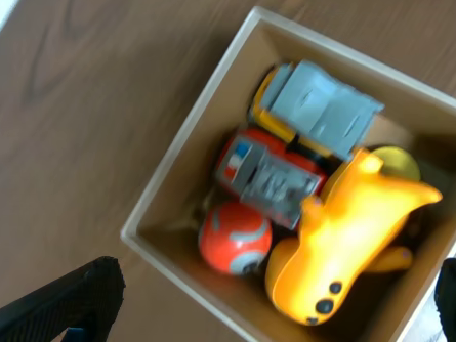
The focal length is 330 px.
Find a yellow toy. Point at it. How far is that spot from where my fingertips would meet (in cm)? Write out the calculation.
Where the fingertips would meet: at (270, 275), depth: about 9.5 cm
Yellow toy: at (355, 218), depth: about 21.6 cm
Forward = object depth - fingertip depth = 21.6 - 9.5 = 12.1 cm
Right of the fingertips: about 5.3 cm
Down from the fingertips: about 0.6 cm
Total distance = sqrt(forward^2 + right^2 + down^2) = sqrt(12.1^2 + 5.3^2 + 0.6^2) = 13.2 cm
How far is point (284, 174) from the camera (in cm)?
23.7
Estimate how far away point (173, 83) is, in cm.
35.0
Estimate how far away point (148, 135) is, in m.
0.348
